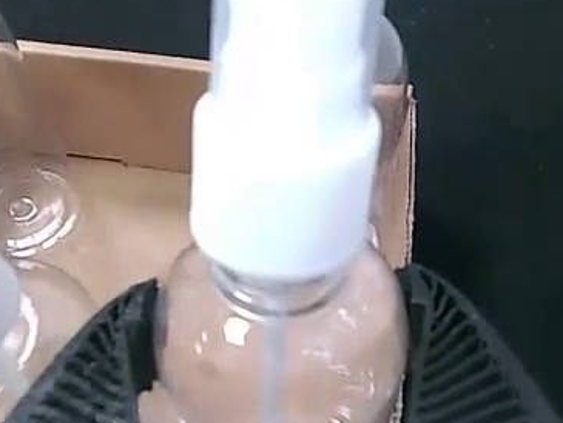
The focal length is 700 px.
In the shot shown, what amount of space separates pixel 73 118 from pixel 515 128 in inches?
7.26

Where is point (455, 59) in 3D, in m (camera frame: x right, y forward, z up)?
(0.082, 0.324, 0.071)

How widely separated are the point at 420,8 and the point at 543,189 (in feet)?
0.388

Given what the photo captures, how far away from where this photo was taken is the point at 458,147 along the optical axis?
0.968ft

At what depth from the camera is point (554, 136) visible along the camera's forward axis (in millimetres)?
297

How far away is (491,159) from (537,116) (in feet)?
0.113

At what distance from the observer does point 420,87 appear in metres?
0.313

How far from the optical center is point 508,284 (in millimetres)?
258

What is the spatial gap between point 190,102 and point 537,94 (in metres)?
0.158

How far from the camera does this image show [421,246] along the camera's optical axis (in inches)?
10.57

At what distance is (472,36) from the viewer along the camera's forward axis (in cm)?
33.3

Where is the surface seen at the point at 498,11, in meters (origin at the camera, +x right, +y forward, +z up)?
(0.109, 0.343, 0.100)

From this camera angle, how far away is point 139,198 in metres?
0.286

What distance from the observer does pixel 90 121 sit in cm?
27.6

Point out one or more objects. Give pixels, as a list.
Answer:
- wall (406, 184)
